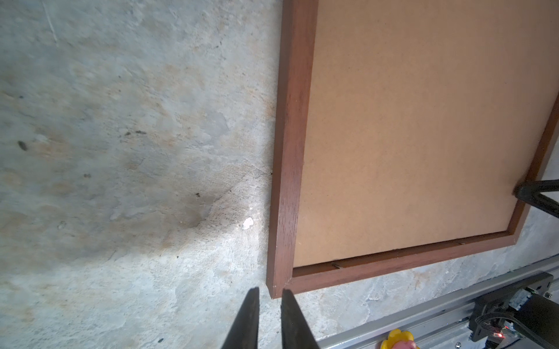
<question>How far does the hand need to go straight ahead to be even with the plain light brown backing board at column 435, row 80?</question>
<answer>10 centimeters</answer>
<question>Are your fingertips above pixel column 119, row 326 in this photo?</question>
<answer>yes</answer>
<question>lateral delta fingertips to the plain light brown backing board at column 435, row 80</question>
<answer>right by 13 centimeters</answer>
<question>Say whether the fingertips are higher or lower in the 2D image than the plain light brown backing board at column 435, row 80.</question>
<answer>lower</answer>
